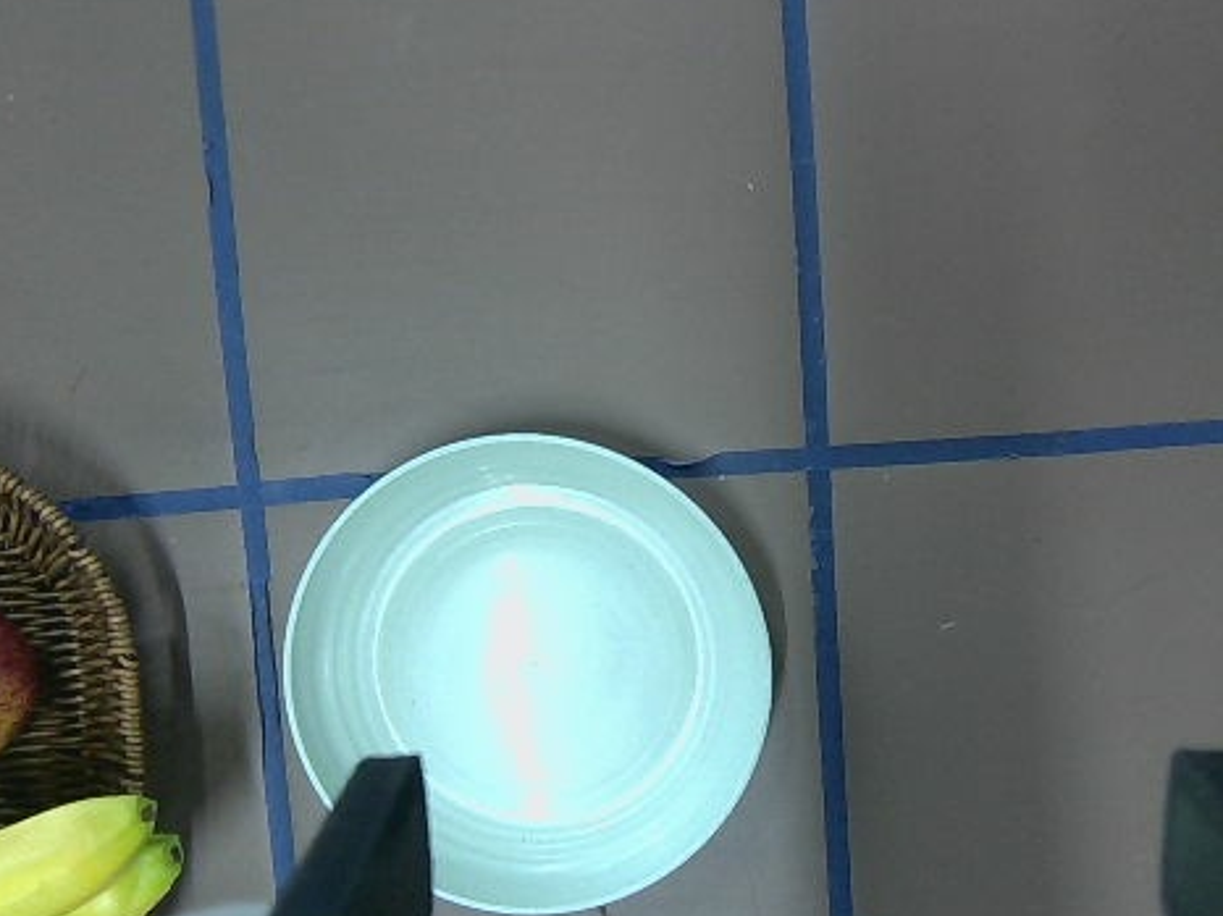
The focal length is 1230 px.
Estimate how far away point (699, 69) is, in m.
0.496
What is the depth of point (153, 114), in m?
0.502
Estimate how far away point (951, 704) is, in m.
0.516
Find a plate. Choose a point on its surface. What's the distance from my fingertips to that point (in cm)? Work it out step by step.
Where the fingertips would meet: pixel (794, 779), depth ≈ 15.9 cm
Plate: pixel (528, 673), depth ≈ 51.4 cm
Ahead = object depth − fingertip depth = 51.4 − 15.9 = 35.5 cm
Right of the fingertips ≈ -8.6 cm
Down from the fingertips ≈ 4.1 cm
Straight-line distance = √(ahead² + right² + down²) = √(35.5² + (-8.6)² + 4.1²) = 36.8 cm
